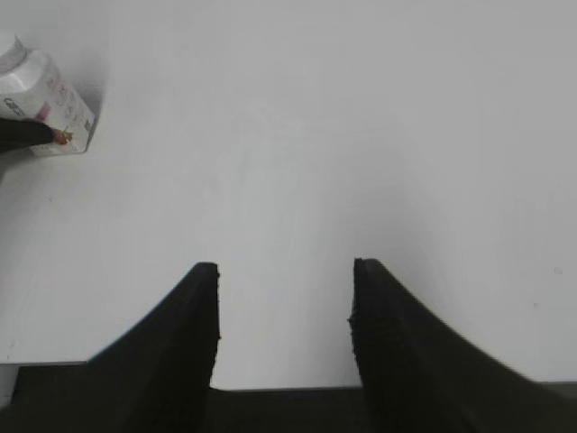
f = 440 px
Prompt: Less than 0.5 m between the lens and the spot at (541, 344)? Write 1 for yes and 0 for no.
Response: 1

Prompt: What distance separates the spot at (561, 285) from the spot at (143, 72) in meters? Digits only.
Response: 0.476

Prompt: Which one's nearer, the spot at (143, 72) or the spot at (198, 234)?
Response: spot at (198, 234)

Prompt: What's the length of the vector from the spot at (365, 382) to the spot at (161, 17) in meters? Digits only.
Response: 0.569

